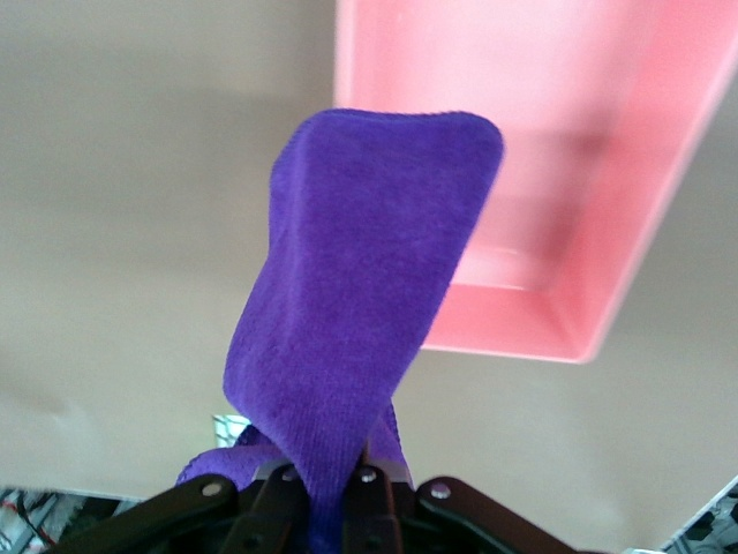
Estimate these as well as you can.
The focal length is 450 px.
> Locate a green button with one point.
No green button in view, so I can't say.
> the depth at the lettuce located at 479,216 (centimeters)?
I can't spot any lettuce.
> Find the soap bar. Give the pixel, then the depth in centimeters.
I don't see any soap bar in this image.
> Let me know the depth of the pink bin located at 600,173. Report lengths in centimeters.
That's 40.2 cm.
